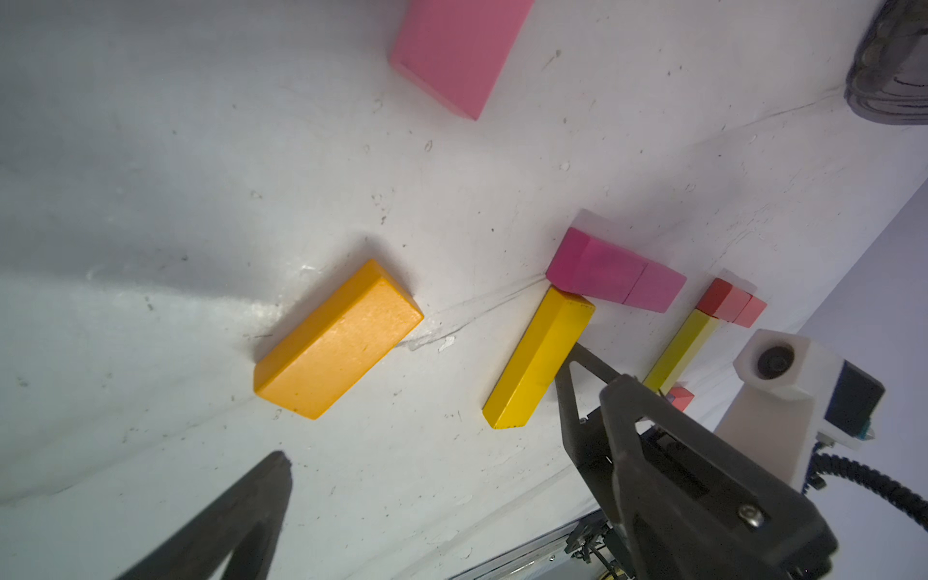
How long is it, the orange block located at (339, 339) (millimeters)? Answer in JSON.
Answer: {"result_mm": 62}
Find the true width of the orange block located at (339, 339). [millimeters] Answer in JSON.
Answer: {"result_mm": 31}
Which one is more in the foreground, the pink block located at (459, 50) or the orange block located at (339, 339)? Answer in JSON.
Answer: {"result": "pink block"}
Please compute the straight-line distance between the orange block located at (339, 339) and the pink block located at (459, 50). [millimeters] Answer in JSON.
Answer: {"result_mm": 97}
